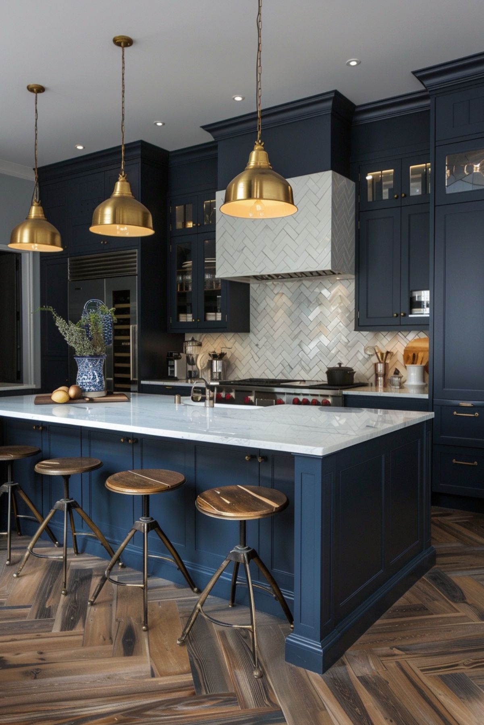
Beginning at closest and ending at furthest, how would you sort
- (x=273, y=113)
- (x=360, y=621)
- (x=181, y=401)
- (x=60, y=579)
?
1. (x=360, y=621)
2. (x=60, y=579)
3. (x=181, y=401)
4. (x=273, y=113)

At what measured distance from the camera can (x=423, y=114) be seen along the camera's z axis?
459 centimetres

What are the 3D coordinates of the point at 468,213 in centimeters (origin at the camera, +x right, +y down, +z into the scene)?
(159, -105, 412)

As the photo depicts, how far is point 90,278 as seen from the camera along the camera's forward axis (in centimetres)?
612

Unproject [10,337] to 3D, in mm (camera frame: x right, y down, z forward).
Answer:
(-2775, -305, 7008)

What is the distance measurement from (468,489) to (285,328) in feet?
7.37

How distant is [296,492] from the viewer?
2.29 meters

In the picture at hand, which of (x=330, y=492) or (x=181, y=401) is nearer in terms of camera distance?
(x=330, y=492)

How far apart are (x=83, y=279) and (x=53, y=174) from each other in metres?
1.26

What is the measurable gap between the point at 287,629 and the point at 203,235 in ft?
13.1

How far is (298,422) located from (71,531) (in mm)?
1723

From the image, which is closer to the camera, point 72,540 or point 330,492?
point 330,492

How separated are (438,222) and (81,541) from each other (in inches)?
128

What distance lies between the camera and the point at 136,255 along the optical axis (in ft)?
18.8

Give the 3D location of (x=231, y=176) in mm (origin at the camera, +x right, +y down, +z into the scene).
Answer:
(-96, -1648, 5160)

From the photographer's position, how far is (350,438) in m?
2.35

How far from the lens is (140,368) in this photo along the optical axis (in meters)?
5.71

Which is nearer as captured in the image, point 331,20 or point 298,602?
point 298,602

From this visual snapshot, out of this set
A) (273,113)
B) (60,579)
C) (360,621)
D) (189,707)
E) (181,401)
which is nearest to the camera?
(189,707)

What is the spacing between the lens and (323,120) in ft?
15.2

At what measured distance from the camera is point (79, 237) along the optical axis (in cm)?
622

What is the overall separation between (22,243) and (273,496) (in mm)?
2447

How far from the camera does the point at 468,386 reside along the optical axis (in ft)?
13.6
